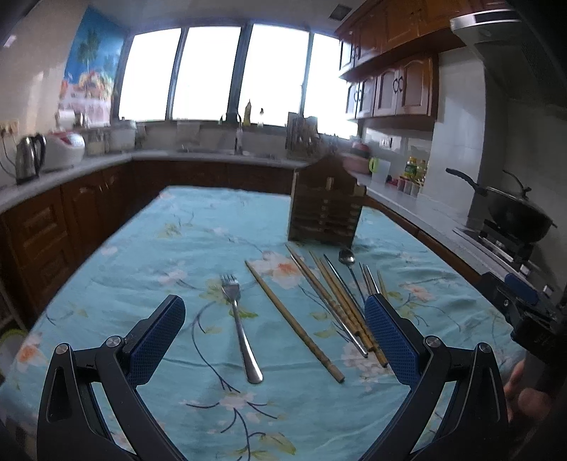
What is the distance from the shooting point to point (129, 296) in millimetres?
228

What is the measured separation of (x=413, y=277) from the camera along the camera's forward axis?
36.5 cm

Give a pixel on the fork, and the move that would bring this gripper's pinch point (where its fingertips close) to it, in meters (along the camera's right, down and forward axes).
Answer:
[237, 319], offset (-0.040, 0.064, 0.104)

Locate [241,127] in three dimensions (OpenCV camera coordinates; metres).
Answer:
(-0.264, -0.871, 1.653)

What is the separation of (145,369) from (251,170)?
142.3 cm

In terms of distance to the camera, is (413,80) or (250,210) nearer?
(250,210)

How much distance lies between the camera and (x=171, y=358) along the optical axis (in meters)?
0.169

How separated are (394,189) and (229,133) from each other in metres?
1.430

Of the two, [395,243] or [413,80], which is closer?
[395,243]

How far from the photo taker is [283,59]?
1675 mm

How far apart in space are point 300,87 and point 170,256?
2138 mm

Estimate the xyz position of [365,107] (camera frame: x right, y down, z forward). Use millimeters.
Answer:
(733, -995, 1417)

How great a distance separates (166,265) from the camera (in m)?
0.307

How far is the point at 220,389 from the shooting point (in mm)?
151

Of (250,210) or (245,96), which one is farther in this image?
(245,96)

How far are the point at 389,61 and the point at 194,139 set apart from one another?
5.590 feet

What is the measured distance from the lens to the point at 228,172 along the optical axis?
139.4cm

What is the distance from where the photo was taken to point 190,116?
72.07 inches
